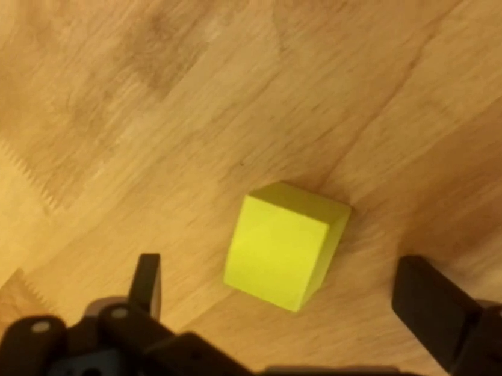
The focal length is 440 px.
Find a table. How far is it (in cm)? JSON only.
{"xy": [78, 91], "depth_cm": 18.7}
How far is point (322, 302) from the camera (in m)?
0.174
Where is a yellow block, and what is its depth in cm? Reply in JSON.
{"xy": [279, 249], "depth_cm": 14.1}
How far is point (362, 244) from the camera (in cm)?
16.1
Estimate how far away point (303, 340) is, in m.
0.183
